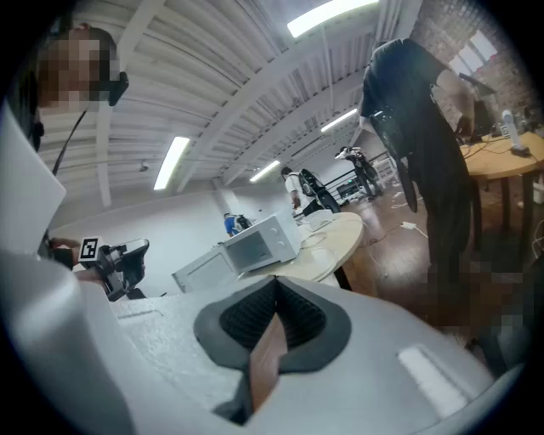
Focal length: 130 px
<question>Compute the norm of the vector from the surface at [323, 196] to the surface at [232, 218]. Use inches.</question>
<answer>62.4 inches</answer>
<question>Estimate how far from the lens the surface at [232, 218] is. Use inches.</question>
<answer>89.1 inches</answer>
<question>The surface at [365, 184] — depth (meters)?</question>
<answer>2.696 meters</answer>
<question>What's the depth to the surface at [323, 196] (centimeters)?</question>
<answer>150.9 centimeters</answer>
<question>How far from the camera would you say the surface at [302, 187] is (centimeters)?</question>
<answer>163.3 centimeters</answer>
